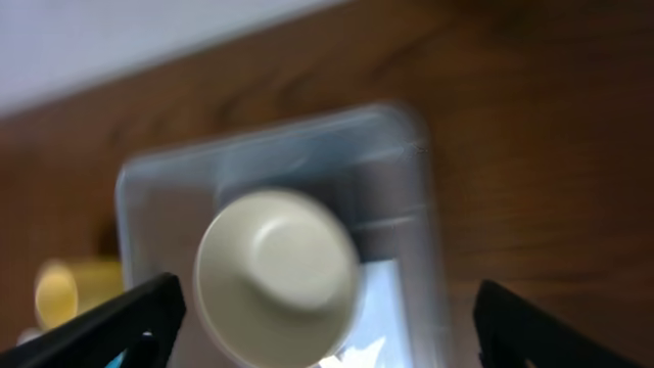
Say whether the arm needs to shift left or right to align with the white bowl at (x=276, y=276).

Left.

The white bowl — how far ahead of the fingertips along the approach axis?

23.2cm.

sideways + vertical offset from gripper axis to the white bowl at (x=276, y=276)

5.7cm to the left and 18.7cm down.

